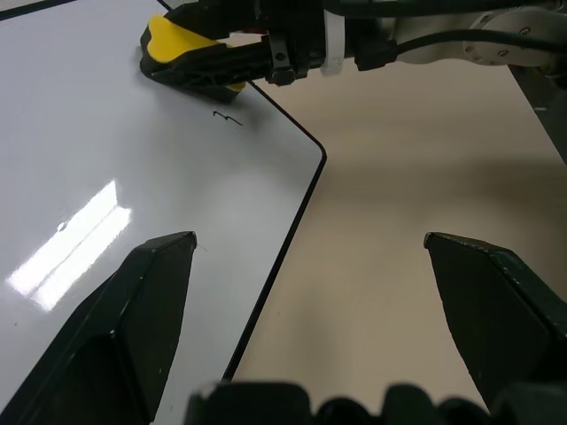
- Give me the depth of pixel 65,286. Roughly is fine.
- 14 centimetres
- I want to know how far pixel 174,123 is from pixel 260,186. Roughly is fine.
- 6 centimetres
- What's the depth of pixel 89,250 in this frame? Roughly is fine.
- 15 centimetres
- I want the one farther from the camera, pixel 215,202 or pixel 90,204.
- Pixel 215,202
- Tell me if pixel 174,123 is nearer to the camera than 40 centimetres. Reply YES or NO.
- YES
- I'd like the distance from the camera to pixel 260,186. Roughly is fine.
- 23 centimetres
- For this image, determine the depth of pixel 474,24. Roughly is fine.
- 19 centimetres
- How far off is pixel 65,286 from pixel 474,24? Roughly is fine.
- 24 centimetres
